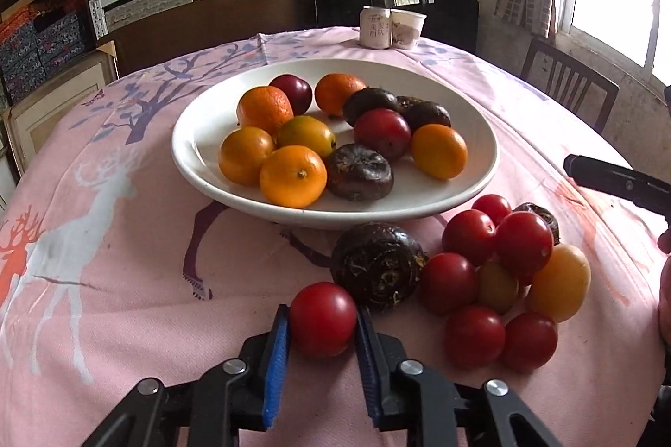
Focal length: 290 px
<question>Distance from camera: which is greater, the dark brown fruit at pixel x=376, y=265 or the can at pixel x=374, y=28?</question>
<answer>That's the can.</answer>
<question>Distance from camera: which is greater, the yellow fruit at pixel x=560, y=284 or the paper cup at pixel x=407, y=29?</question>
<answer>That's the paper cup.</answer>
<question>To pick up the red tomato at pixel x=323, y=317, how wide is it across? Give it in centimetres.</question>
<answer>Around 2.6 cm across.</answer>
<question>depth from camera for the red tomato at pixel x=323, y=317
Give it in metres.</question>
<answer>Somewhere near 0.104 m.</answer>
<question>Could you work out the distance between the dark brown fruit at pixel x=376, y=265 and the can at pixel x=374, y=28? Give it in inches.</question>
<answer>About 21.2 in apart.</answer>
